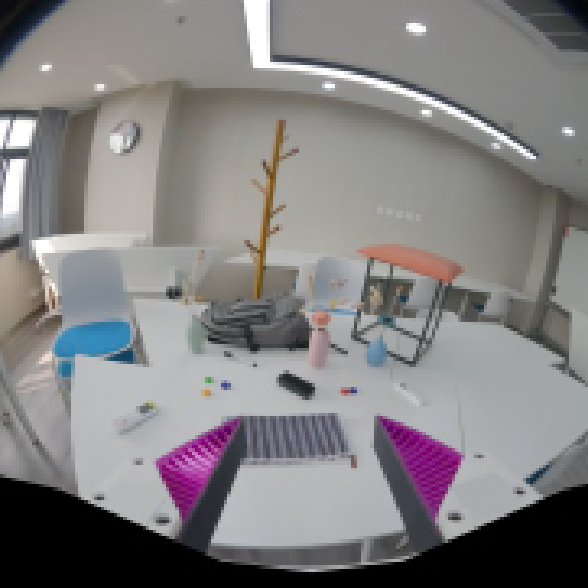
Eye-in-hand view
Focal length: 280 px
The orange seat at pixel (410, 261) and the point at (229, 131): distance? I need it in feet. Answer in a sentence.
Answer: That's roughly 8.5 feet.
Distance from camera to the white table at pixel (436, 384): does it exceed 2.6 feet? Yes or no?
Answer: Yes.
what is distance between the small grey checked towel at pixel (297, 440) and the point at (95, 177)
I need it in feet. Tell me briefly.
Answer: Best guess: 10.4 feet.
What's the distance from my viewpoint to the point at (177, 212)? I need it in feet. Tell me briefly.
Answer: Roughly 9.6 feet from the viewpoint.
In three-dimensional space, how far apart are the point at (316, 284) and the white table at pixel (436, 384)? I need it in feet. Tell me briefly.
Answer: Around 4.2 feet, point to point.
